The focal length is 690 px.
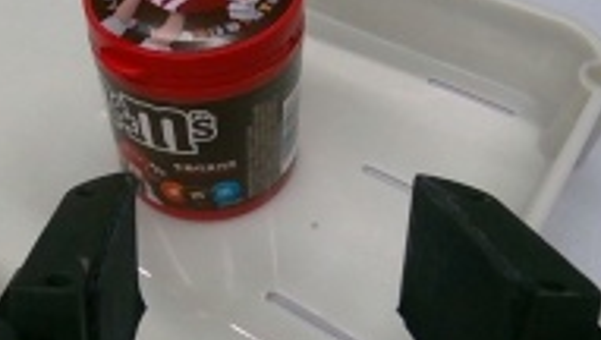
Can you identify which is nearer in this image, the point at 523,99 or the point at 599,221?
the point at 599,221

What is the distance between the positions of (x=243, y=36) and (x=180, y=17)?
18 mm

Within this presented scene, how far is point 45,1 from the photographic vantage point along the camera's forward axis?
0.308 m

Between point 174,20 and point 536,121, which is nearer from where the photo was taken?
point 174,20

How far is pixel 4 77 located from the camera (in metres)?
0.277

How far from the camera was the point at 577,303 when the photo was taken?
0.245ft

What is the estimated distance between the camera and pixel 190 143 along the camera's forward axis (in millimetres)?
202

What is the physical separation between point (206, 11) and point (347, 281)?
0.096m

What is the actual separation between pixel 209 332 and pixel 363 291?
0.051 meters

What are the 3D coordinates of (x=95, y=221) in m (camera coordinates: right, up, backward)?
(-0.026, -0.007, -0.085)

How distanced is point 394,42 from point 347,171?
71mm

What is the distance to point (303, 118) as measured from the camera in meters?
0.267

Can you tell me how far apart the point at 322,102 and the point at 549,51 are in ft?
0.272

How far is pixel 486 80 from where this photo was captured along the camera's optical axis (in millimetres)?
282

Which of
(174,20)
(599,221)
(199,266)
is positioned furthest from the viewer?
(599,221)

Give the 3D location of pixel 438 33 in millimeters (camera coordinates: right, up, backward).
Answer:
(53, 53, -281)

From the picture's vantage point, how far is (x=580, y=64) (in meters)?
0.252

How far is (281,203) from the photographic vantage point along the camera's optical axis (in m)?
0.241

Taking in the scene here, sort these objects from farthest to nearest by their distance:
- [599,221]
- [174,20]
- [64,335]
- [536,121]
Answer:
[536,121] > [599,221] > [174,20] > [64,335]

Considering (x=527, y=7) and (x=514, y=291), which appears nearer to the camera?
(x=514, y=291)

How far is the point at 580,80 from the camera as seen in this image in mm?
236

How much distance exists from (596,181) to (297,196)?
0.349 ft

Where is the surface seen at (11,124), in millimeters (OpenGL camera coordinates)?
(-115, 18, -260)
